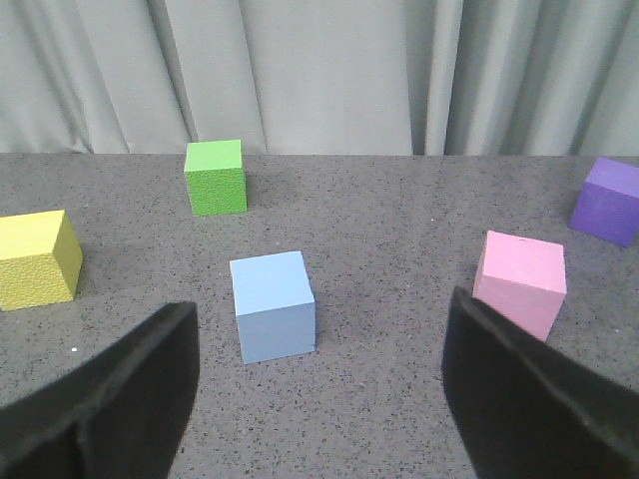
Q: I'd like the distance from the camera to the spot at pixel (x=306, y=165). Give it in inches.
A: Its depth is about 25.2 inches.
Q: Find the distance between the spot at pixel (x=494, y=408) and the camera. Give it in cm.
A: The depth is 8.8 centimetres.
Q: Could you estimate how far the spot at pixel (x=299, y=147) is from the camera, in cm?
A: The depth is 66.1 centimetres.
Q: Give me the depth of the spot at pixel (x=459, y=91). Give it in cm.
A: It's about 64.1 centimetres away.
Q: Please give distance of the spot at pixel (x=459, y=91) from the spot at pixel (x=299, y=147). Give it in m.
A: The distance is about 0.223 metres.
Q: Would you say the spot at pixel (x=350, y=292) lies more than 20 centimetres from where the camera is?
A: yep
